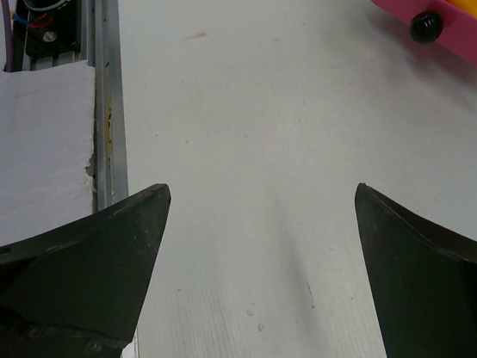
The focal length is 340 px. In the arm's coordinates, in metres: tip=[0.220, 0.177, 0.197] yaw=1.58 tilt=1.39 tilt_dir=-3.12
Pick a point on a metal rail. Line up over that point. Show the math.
Metal rail: at (108, 74)
Spot straight below the gripper: (277, 269)
Offset right in the image ≈ -0.222 m
Offset up in the image ≈ 0.243 m
Image right, in the arm's axes = (cos(yaw), sin(yaw)) = (cos(1.58), sin(1.58)) = (-0.009, 1.000)
Image up, in the arm's axes = (-sin(yaw), cos(yaw)) = (-1.000, -0.009)
Move = offset right * image right + offset up * image up = -0.222 * (-0.009, 1.000) + 0.243 * (-1.000, -0.009) = (-0.241, -0.224) m
Target = tip + move = (0.220, 0.177) + (-0.241, -0.224) = (-0.021, -0.047) m
Length of the move = sqrt((-0.241)^2 + (-0.224)^2) = 0.329 m
Lined up to begin with (within 0.02 m)? 0.329 >= 0.02, so no
